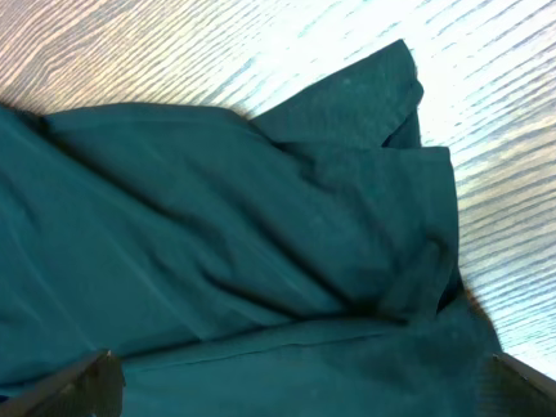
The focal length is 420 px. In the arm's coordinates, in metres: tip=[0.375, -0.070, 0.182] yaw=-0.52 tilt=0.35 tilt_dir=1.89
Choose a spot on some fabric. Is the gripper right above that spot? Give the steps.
Fabric: at (213, 242)
Where the gripper would land: (376, 222)
Offset right in the image ≈ -0.117 m
Offset up in the image ≈ -0.022 m
Image right, in the arm's axes = (cos(yaw), sin(yaw)) = (cos(-0.52), sin(-0.52)) = (0.868, -0.497)
Image up, in the arm's axes = (-sin(yaw), cos(yaw)) = (0.497, 0.868)
Move = offset right × image right + offset up × image up = -0.117 × (0.868, -0.497) + (-0.022) × (0.497, 0.868) = (-0.112, 0.039) m
Goal = tip + move = (0.375, -0.070) + (-0.112, 0.039) = (0.263, -0.031) m
Distance to move = √((-0.112)² + 0.039²) = 0.119 m
Lined up (within 0.02 m)? 0.119 ≥ 0.02, so no
